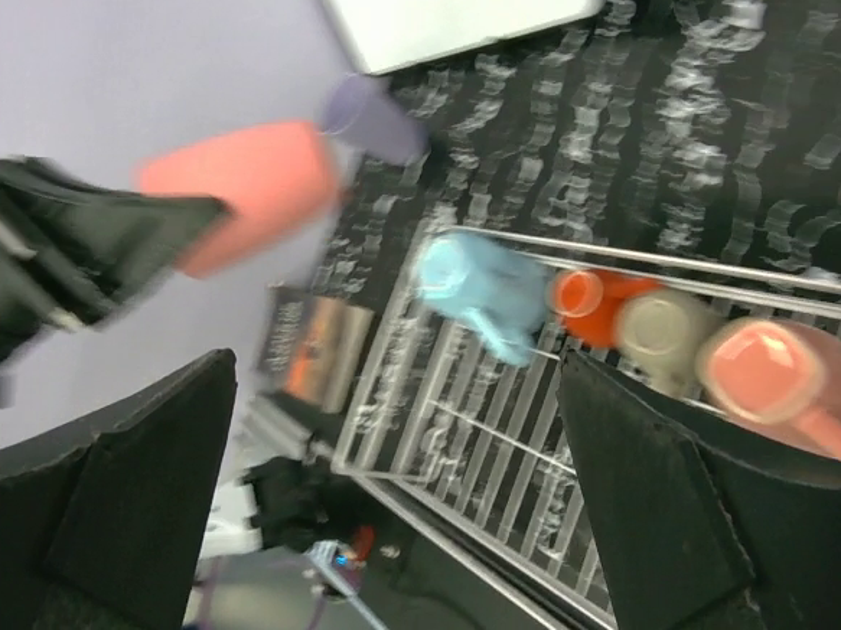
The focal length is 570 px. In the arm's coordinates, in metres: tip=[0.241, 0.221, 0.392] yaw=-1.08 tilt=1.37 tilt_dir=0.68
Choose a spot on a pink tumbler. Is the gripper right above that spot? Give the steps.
Pink tumbler: pixel (273, 172)
Spot straight below the gripper: (771, 473)
Error right in the image ≈ -0.129 m
Error up in the image ≈ 0.147 m
Image right, in the arm's axes = (cos(yaw), sin(yaw)) = (cos(-1.08), sin(-1.08)) = (0.471, -0.882)
Image up, in the arm's axes = (-sin(yaw), cos(yaw)) = (0.882, 0.471)
Move = error right × image right + error up × image up = -0.129 × (0.471, -0.882) + 0.147 × (0.882, 0.471) = (0.069, 0.183) m
Goal = tip + move = (0.241, 0.221) + (0.069, 0.183) = (0.310, 0.404) m
Length of the move = √(0.069² + 0.183²) = 0.196 m
Lined up (within 0.02 m)? 0.196 ≥ 0.02, so no
